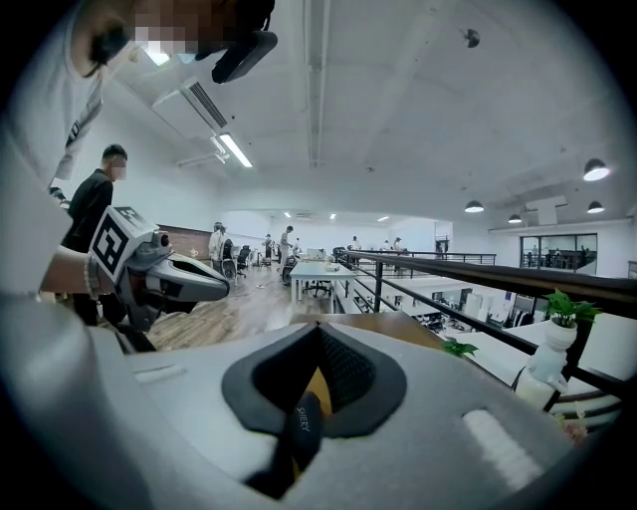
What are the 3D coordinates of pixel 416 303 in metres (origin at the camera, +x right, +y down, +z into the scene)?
(2.744, 1.531, 3.718)

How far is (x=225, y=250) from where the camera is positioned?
2.69 meters

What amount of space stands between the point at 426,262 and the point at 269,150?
3.69 m

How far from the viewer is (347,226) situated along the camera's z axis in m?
5.21

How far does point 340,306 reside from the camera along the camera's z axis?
8.207 feet

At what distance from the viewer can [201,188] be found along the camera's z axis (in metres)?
2.99

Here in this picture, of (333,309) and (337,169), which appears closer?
(333,309)

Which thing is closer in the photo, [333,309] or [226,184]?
[333,309]

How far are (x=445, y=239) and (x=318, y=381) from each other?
5.79 m

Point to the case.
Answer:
(300,428)

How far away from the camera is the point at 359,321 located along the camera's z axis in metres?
0.64

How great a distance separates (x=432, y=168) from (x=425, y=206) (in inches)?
41.00

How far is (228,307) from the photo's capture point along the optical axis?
2.16 meters

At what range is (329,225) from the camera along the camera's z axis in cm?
521.5

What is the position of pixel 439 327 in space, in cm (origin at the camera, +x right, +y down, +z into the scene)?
(300.9, 195.9, 295.5)

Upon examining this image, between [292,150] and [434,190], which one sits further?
[434,190]

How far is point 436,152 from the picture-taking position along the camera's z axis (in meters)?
2.53

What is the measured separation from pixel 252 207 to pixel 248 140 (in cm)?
168.1
